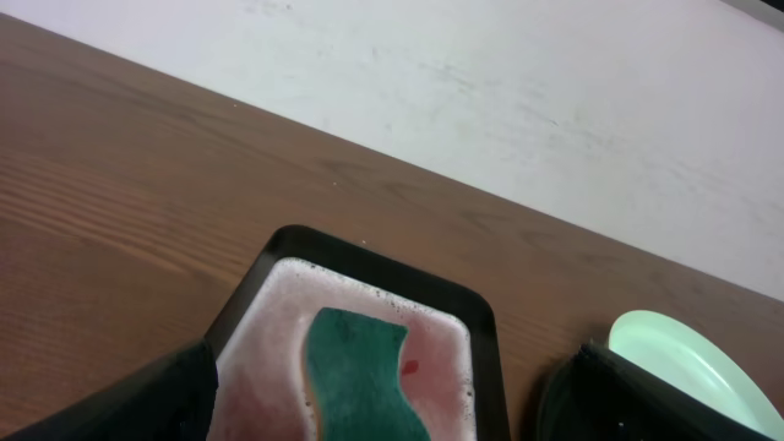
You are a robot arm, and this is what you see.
Query: Please estimate the fingertips' distance from the green sponge near (347, 412). (in millimeters) Use a full sentence.
Result: The straight-line distance between the gripper tips and the green sponge near (347, 412) is 165 millimeters.
